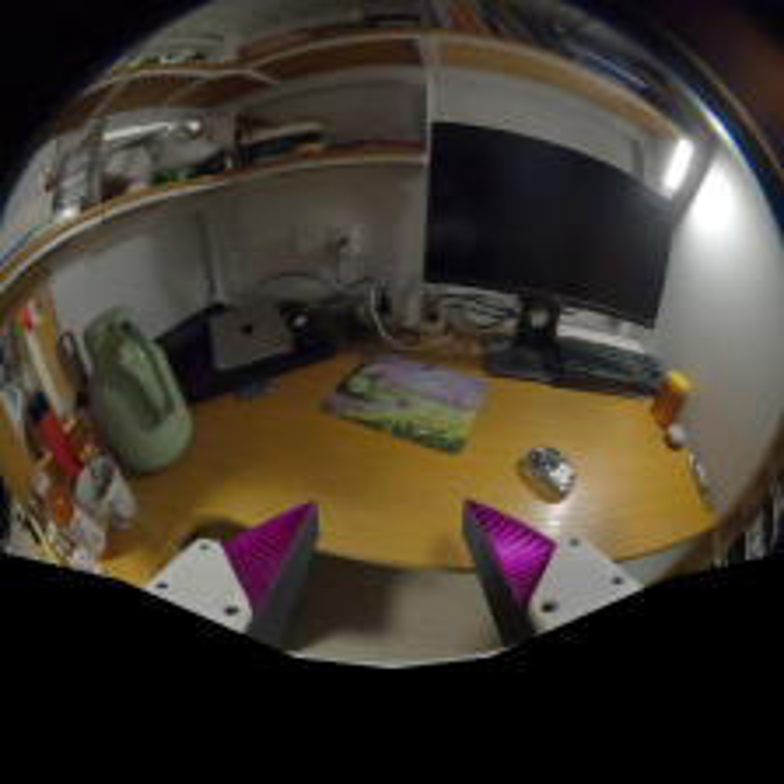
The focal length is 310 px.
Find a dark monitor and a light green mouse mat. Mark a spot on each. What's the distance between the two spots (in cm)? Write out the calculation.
Dark monitor: pixel (544, 222), depth ≈ 45.2 cm
Light green mouse mat: pixel (407, 397), depth ≈ 57.8 cm
Difference across the image ≈ 41.0 cm
Depth difference = 57.8 - 45.2 = 12.6 cm
Straight-line distance = √(difference across the image² + depth difference²) = √(41.0² + 12.6²) = 42.9 cm
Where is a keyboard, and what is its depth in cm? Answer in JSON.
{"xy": [579, 358], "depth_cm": 60.3}
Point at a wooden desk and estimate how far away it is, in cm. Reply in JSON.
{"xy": [334, 474], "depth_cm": 43.4}
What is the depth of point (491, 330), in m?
0.796
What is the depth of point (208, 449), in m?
0.450
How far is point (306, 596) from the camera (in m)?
0.933
